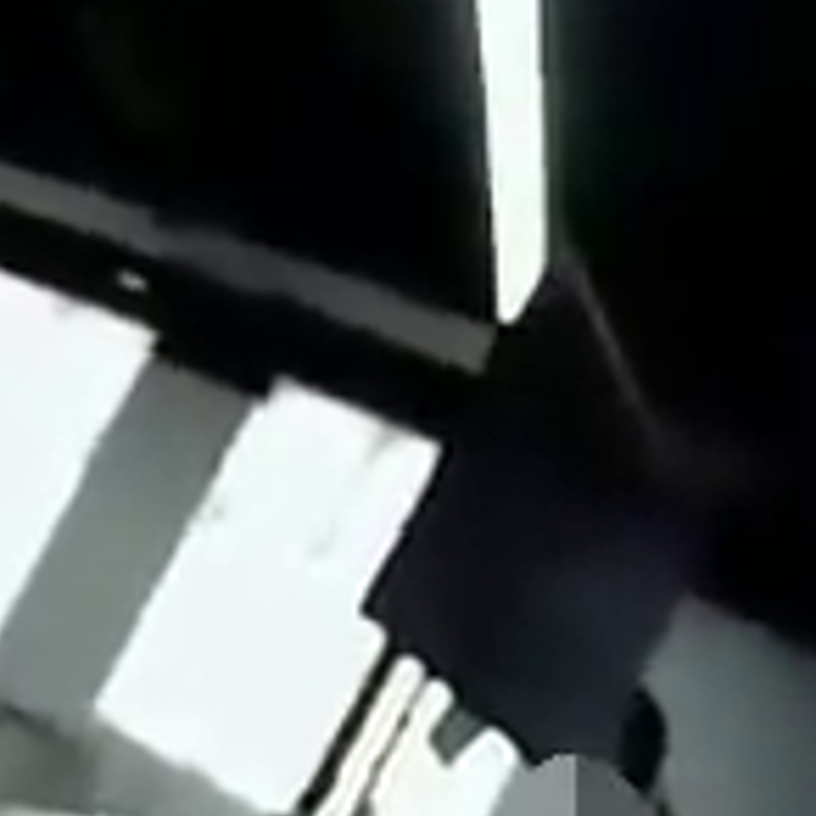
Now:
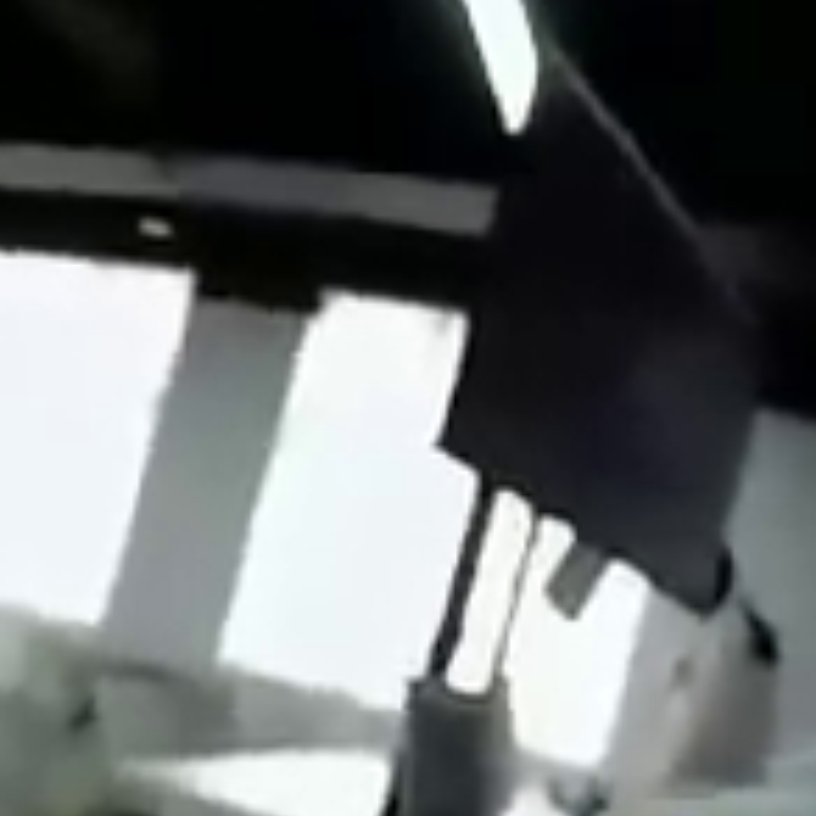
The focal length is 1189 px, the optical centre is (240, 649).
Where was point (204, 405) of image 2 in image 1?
[135, 463]
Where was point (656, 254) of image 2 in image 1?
[614, 454]
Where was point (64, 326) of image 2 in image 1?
[17, 352]
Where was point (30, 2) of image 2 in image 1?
[69, 32]
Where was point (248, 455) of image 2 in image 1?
[167, 522]
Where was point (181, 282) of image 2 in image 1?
[141, 338]
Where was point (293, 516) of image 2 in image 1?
[198, 592]
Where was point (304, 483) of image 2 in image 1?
[216, 562]
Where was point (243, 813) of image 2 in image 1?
out of view
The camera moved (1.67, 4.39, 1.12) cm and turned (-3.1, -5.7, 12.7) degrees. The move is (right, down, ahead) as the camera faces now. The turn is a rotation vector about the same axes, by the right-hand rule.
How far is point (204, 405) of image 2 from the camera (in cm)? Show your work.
Match in image 1: (135, 463)
Lens distortion: small
Corrected for the turn = (135, 463) rotated by (3.1, 5.7, -12.7) degrees = (207, 413)
Parallax in y = 413 - 405 = 8 px, too small to triangulate
Estimated depth ~ 522.1 cm
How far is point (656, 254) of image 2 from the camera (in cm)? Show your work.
Match in image 1: (614, 454)
Lens distortion: too large to triangulate
Estimated depth ~ 104.9 cm
